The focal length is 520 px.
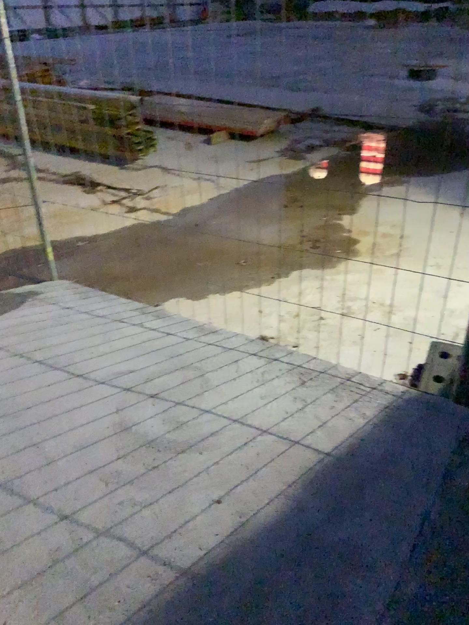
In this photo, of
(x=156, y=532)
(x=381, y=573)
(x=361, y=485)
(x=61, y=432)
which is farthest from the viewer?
(x=61, y=432)

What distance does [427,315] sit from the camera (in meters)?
3.20

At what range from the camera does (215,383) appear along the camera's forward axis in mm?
2305

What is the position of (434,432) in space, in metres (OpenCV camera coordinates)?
(0.76, 0.48, 1.97)

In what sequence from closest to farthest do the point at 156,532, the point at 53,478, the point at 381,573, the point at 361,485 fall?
1. the point at 381,573
2. the point at 156,532
3. the point at 361,485
4. the point at 53,478

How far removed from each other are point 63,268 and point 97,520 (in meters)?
2.48

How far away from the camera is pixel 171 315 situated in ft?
9.60

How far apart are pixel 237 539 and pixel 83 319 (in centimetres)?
165

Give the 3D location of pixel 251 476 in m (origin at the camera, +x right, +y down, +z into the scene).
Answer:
(0.06, 0.60, 1.83)

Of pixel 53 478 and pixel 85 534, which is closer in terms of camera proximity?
pixel 85 534

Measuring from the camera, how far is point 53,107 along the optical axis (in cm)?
280

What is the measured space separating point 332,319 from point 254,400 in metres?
1.17

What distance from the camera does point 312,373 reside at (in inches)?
91.2

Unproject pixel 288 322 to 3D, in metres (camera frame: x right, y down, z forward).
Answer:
(0.34, 0.10, 3.19)

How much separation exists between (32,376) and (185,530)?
3.92 ft

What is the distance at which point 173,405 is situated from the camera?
2193mm

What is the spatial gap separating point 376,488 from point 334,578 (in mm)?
366

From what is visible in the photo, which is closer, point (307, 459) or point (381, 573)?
point (381, 573)

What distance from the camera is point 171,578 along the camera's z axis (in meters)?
1.52

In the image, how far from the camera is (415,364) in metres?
2.79

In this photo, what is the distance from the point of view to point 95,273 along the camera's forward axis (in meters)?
3.81

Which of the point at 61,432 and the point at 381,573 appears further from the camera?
the point at 61,432

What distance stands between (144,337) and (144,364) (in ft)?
0.76
